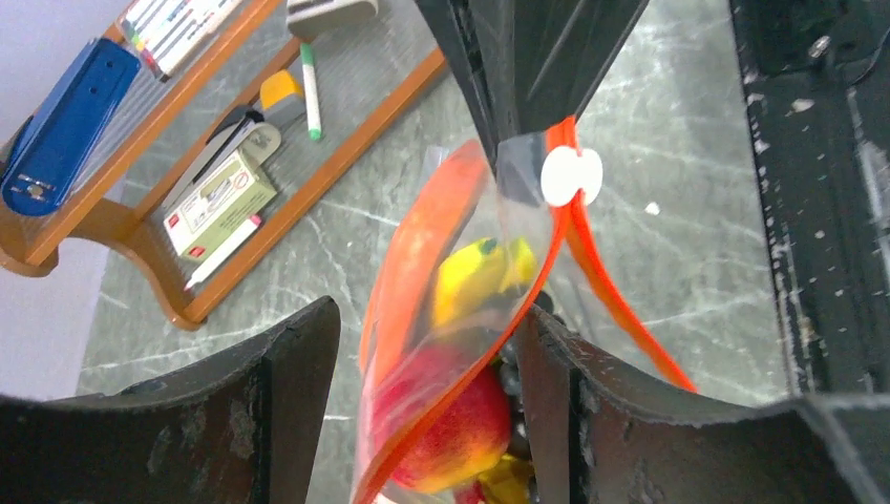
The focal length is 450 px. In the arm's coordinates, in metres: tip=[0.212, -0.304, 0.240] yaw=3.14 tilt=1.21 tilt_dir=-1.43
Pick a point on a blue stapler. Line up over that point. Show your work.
Blue stapler: pixel (63, 127)
Spot straight below the gripper: (544, 358)
Offset right in the image ~ -0.343 m
Offset up in the image ~ 0.174 m
Image right, in the arm's axes = (cos(yaw), sin(yaw)) = (cos(3.14), sin(3.14)) = (-1.000, 0.002)
Image up, in the arm's axes = (-sin(yaw), cos(yaw)) = (-0.002, -1.000)
Move = offset right * image right + offset up * image up = -0.343 * (-1.000, 0.002) + 0.174 * (-0.002, -1.000) = (0.343, -0.175) m
Goal = tip + move = (0.212, -0.304) + (0.343, -0.175) = (0.555, -0.479) m
Distance to move = sqrt(0.343**2 + (-0.175)**2) = 0.385 m
Lined up already (within 0.02 m)? 0.385 >= 0.02, so no
